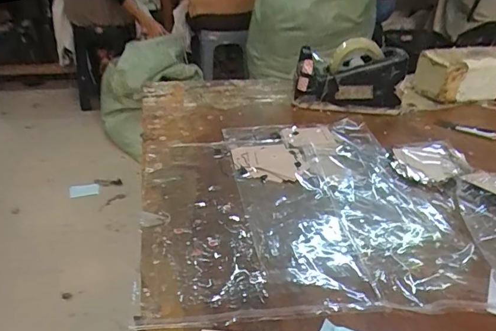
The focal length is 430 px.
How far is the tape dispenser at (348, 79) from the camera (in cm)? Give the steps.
Endpoints: (295, 69), (404, 77)
True size ≈ 20.2 cm
Size in pixels = sqrt((404 - 295)^2 + (77 - 69)^2) = 109 px
Depth = focal length * true size / size in pixels = 430 * 20.2 / 109 = 79.7 cm
